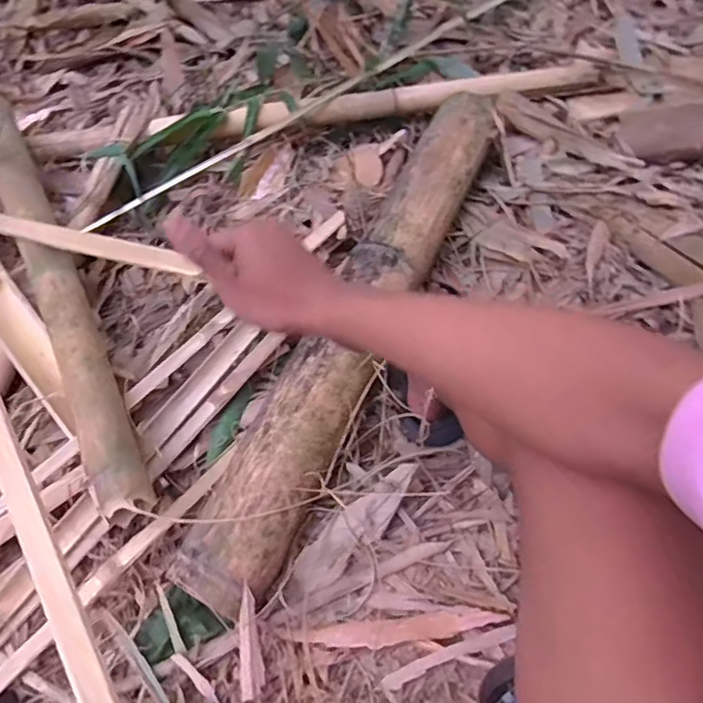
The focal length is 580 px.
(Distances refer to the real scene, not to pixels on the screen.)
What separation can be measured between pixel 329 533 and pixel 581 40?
1055 millimetres

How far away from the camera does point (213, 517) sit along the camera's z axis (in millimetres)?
677

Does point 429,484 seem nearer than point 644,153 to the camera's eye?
Yes

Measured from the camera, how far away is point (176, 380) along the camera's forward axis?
87.9cm

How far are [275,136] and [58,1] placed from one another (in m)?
0.657

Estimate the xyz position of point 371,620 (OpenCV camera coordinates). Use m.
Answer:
(0.023, 0.301, 0.654)

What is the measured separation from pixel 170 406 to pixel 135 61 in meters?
0.847

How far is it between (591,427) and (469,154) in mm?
688

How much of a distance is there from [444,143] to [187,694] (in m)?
0.825

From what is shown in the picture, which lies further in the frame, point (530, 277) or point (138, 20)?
point (138, 20)

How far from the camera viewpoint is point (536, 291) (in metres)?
0.854

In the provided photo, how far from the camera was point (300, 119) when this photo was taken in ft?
3.372

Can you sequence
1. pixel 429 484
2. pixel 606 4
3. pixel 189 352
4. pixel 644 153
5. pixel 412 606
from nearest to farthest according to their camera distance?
1. pixel 412 606
2. pixel 429 484
3. pixel 189 352
4. pixel 644 153
5. pixel 606 4

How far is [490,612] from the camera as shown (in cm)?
62.8

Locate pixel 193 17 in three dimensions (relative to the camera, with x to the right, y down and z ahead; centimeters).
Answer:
(-36.3, -76.7, 131.3)

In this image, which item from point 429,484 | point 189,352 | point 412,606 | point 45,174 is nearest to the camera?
point 412,606

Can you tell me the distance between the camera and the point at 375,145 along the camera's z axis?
108.3 cm

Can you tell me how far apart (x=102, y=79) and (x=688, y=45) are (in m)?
1.151

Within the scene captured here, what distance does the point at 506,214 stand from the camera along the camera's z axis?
925 mm

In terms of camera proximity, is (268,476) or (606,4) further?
(606,4)

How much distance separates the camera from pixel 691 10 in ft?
3.696

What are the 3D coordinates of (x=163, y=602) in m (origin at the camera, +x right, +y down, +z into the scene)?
(-0.226, 0.301, 0.701)

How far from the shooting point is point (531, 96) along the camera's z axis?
1.009 m
